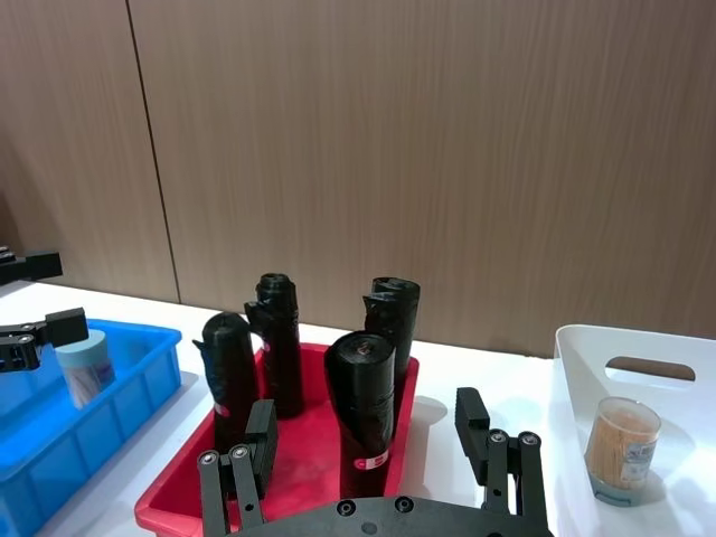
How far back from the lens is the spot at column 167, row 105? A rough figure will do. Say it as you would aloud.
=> twenty-five inches
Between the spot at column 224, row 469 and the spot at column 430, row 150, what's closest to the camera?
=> the spot at column 224, row 469
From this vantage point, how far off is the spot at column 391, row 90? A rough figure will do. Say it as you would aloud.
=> twenty-one inches
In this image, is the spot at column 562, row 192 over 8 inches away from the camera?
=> yes
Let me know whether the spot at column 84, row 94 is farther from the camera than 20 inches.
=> yes
